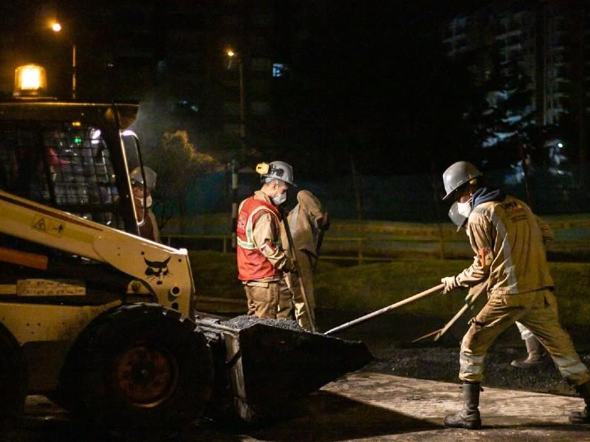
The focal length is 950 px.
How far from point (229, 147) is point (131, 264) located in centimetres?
4760

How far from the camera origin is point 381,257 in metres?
24.6

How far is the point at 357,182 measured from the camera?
29.6m

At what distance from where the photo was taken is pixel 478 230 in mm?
6498

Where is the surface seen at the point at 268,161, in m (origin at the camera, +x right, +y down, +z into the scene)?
(-1.15, -2.53, 40.58)

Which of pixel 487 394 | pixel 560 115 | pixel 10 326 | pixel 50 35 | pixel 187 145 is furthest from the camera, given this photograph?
pixel 560 115

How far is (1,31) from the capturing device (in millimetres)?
22274

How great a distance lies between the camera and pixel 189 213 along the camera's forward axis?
4193cm

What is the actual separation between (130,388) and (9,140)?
171cm

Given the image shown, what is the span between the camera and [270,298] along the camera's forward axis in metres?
8.20

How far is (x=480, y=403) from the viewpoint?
744 cm

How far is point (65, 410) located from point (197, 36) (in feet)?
207

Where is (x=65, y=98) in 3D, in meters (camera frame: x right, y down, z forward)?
(-1.49, -0.80, 6.16)

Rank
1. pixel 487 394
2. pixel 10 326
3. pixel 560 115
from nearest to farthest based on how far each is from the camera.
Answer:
1. pixel 10 326
2. pixel 487 394
3. pixel 560 115

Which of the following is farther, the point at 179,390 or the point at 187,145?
the point at 187,145

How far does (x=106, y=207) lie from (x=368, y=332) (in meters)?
6.82

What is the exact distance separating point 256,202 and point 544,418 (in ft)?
9.45

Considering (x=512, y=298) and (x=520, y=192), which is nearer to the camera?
(x=512, y=298)

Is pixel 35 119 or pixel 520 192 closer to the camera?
pixel 35 119

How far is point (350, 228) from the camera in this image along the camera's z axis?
92.5 feet

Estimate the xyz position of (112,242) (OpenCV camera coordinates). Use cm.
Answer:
(-114, 13, 596)

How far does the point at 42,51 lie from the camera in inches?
841

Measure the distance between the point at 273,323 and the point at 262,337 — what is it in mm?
971
